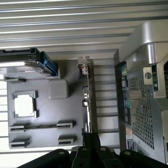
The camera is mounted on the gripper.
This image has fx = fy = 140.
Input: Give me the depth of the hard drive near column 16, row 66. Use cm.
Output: About 19.7 centimeters.
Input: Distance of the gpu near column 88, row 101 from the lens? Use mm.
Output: About 265 millimeters.
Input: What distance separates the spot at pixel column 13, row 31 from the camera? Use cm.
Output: About 35.3 centimeters.
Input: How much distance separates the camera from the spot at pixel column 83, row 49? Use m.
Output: About 0.351 meters.
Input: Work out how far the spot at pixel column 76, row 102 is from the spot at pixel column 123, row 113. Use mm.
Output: About 114 millimeters.
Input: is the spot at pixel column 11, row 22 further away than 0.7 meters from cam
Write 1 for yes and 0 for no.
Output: 0
